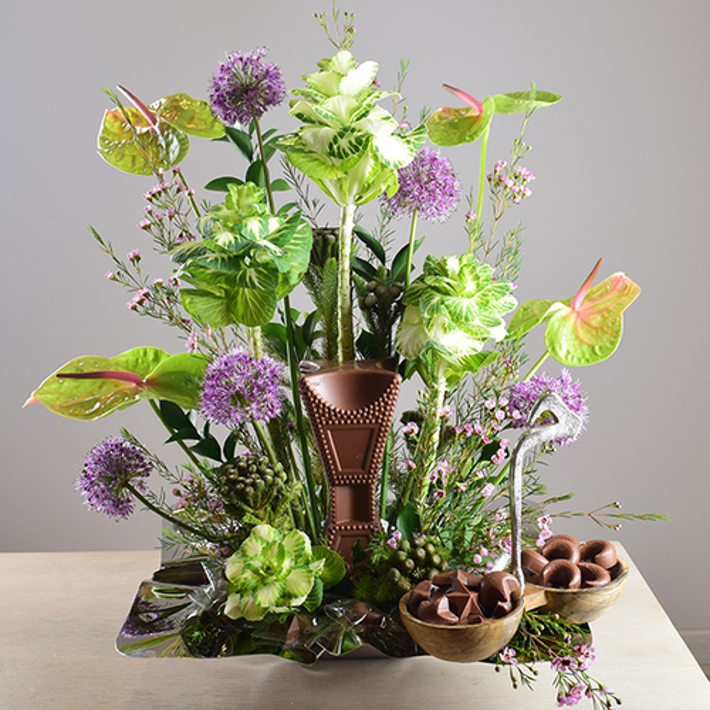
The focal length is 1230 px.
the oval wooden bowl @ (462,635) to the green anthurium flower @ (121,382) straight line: 0.53 m
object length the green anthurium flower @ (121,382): 0.21 m
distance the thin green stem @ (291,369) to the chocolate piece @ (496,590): 0.37 m
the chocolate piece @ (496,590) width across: 0.05 m
